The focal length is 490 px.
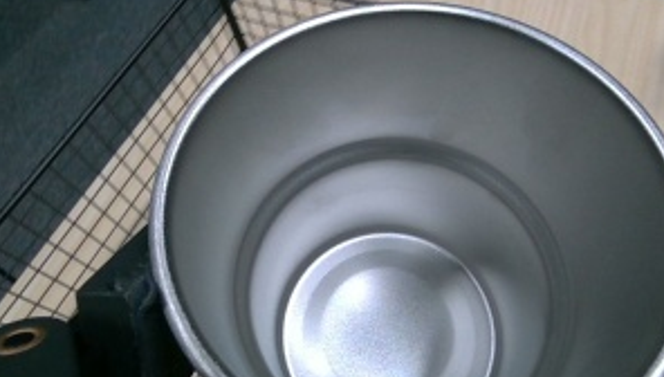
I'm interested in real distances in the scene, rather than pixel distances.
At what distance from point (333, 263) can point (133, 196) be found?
0.337 metres

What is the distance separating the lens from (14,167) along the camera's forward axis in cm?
122.6

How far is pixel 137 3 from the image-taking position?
1.470 m

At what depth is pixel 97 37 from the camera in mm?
1419

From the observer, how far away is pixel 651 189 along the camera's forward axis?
0.215ft

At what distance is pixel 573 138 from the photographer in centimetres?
7.7

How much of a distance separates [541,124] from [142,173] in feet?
1.260

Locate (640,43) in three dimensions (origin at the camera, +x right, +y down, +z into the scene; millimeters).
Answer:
(269, -126, 408)

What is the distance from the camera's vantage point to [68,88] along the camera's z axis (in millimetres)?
1333

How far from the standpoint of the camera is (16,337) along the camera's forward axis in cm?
6.4

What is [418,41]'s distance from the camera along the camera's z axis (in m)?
0.081

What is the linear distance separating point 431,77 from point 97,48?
1521 millimetres

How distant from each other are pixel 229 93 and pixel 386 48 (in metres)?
0.027

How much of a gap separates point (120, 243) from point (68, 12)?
139.7 cm

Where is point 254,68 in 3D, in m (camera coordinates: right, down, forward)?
(-0.012, -0.019, 0.076)

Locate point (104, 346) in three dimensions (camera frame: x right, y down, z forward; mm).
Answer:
(-31, 21, 67)

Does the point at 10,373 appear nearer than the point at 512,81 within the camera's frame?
Yes

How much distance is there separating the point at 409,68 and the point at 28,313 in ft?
1.240

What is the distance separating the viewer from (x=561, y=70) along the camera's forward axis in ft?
0.244
